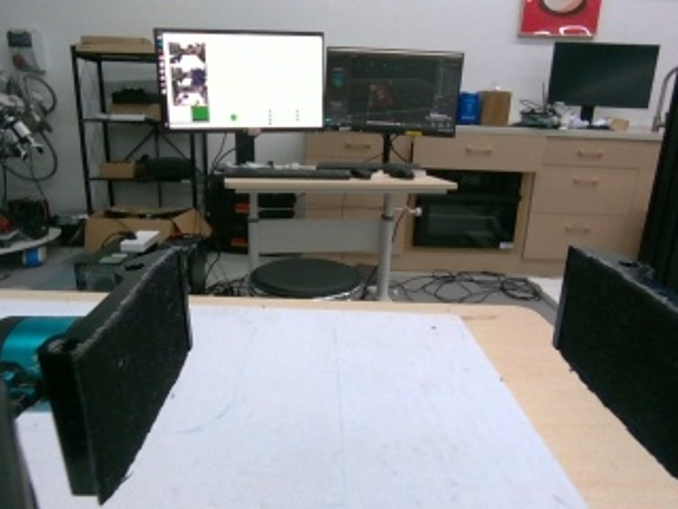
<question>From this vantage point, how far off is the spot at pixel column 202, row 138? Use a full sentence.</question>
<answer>Measured from the camera, the spot at pixel column 202, row 138 is 3165 mm away.</answer>
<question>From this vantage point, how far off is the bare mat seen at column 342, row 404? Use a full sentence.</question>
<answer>Measured from the camera, the bare mat seen at column 342, row 404 is 308 mm away.</answer>
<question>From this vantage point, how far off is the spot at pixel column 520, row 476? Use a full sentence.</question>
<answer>Measured from the camera, the spot at pixel column 520, row 476 is 249 mm away.</answer>
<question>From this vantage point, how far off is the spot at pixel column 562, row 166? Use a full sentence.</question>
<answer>Measured from the camera, the spot at pixel column 562, row 166 is 2700 mm away.</answer>
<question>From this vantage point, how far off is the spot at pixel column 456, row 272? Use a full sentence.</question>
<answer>Measured from the camera, the spot at pixel column 456, row 272 is 2858 mm away.</answer>
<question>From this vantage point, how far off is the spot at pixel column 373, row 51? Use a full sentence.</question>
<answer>Measured from the camera, the spot at pixel column 373, row 51 is 1864 mm away.</answer>
